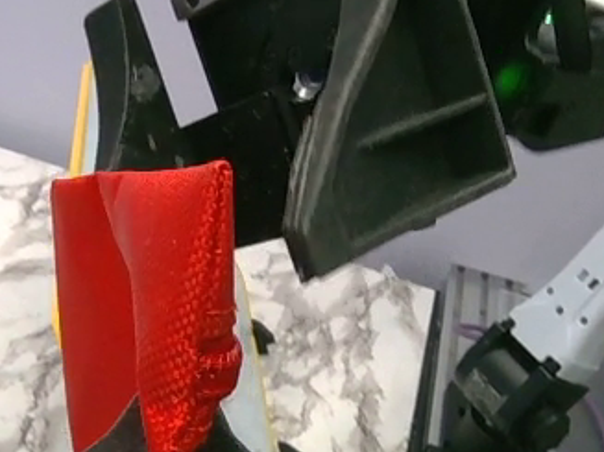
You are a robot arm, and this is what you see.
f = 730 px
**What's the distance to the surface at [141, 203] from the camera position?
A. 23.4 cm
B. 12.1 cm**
B.

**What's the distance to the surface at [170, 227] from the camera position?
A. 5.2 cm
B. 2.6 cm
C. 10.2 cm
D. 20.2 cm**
C.

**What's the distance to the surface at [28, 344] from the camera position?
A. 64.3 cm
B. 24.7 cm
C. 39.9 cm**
A.

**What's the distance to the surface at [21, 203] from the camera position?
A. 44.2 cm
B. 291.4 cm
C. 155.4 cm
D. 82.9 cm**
D.

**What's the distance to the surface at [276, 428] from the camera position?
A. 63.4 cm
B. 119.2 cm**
A.

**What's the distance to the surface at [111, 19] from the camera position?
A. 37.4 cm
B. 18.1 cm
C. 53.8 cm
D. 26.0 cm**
D.

